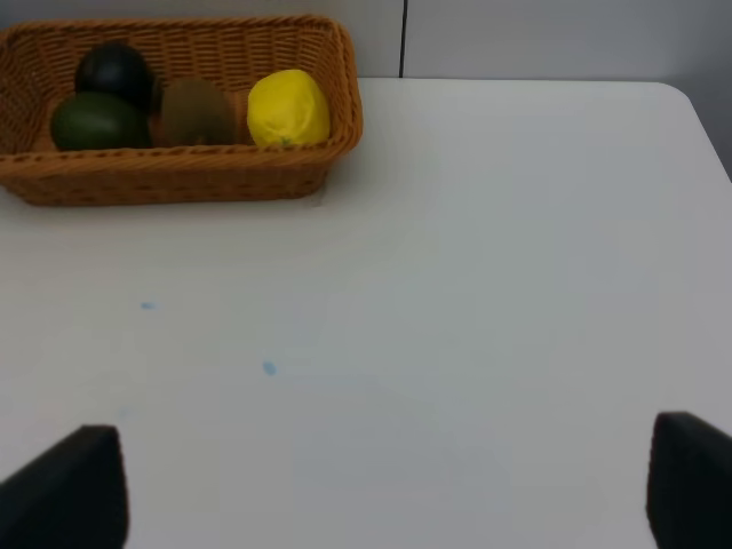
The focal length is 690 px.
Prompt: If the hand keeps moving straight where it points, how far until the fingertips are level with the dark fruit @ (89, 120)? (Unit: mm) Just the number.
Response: 373

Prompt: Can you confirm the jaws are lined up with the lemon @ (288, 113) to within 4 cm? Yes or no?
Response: No.

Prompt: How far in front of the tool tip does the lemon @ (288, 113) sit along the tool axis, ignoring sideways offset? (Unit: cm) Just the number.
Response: 36.9

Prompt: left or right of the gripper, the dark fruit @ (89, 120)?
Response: left

